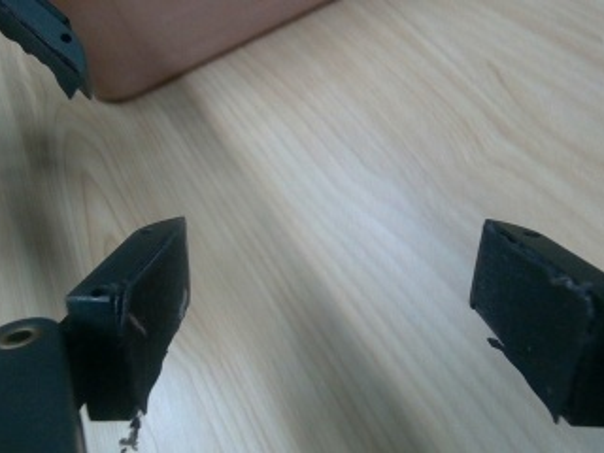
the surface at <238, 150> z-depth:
22.0 cm
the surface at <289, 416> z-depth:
15.2 cm
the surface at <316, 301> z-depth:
17.3 cm
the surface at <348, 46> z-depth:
25.4 cm
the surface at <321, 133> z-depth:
22.0 cm
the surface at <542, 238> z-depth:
8.8 cm
